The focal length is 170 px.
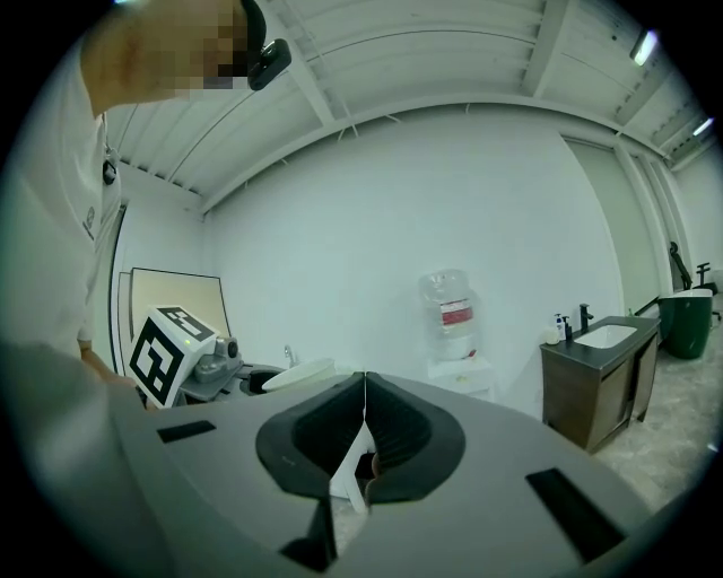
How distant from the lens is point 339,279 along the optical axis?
1149 mm

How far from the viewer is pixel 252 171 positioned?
4.385 feet

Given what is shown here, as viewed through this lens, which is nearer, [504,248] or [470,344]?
[470,344]

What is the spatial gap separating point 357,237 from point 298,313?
2.299ft

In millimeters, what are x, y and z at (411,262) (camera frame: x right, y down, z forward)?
(299, -158, 1021)

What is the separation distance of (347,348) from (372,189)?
113.2cm

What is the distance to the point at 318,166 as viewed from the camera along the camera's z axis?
128.6 cm

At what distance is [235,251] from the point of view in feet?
4.968

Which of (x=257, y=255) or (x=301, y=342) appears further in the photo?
(x=257, y=255)

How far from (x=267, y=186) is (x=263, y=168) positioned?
7.67 inches

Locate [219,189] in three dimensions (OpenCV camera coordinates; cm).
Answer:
(-162.1, -112.1, 142.8)

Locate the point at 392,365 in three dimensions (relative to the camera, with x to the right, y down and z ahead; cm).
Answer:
(18.4, 48.4, 100.7)

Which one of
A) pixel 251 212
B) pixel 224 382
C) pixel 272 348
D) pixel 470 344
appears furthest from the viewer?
pixel 251 212

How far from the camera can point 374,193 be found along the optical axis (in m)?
1.123

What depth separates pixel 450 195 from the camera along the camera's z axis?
97.1 centimetres

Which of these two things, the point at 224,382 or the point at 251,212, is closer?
the point at 224,382

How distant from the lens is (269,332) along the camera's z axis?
130.2 centimetres

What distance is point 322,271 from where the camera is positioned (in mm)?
1193

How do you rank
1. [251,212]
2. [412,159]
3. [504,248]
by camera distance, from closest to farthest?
[504,248]
[412,159]
[251,212]

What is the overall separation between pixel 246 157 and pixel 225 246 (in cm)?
98.0

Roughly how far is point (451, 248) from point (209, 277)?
2.220 metres

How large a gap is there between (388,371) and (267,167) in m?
2.245

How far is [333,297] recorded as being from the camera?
115.1 centimetres
